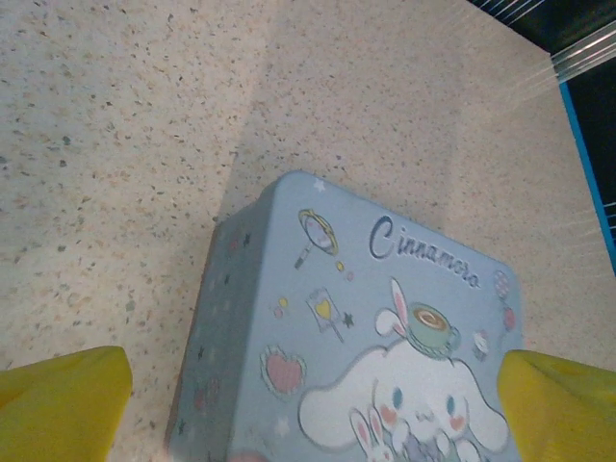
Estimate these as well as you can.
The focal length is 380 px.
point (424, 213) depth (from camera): 31.9 centimetres.
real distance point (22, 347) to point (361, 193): 21.6 centimetres.
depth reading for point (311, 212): 15.3 centimetres.
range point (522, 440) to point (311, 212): 10.0 centimetres.
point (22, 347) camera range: 14.9 centimetres.
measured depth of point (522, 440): 8.5 centimetres.
